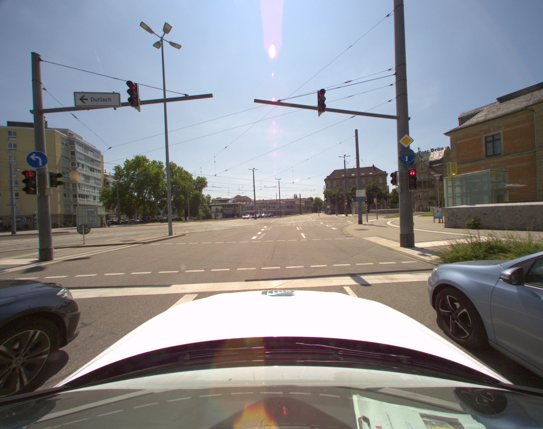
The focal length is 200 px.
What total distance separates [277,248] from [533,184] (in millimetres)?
29198

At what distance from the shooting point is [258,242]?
11000mm

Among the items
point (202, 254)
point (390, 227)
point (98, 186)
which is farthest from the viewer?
point (98, 186)

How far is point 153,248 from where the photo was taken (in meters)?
9.65

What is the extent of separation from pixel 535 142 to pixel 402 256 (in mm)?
26890

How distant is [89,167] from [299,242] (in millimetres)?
72548

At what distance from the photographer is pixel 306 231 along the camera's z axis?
16.9m

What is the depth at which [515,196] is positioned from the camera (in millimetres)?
21954

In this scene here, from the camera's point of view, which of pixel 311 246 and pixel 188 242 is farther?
pixel 188 242

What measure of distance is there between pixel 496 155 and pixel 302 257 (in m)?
30.1

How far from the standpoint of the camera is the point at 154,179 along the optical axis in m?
56.7

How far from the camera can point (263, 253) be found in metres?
7.89

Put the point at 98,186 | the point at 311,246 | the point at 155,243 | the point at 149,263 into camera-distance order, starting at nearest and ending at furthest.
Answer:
the point at 149,263 → the point at 311,246 → the point at 155,243 → the point at 98,186

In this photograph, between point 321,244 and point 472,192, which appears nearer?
point 321,244

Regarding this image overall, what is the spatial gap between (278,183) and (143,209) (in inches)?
1784

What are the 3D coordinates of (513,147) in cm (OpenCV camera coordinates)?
(2573, -705, 2195)

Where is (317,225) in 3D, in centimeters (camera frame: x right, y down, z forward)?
(468, 136, 2232)

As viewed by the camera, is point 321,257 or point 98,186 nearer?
point 321,257

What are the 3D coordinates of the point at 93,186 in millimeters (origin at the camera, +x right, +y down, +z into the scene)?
(-52782, -7621, 58977)

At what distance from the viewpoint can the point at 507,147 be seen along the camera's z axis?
22332mm

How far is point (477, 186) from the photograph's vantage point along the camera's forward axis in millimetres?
17847

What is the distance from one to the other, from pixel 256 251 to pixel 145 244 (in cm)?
692

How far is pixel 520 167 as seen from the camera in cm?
2154
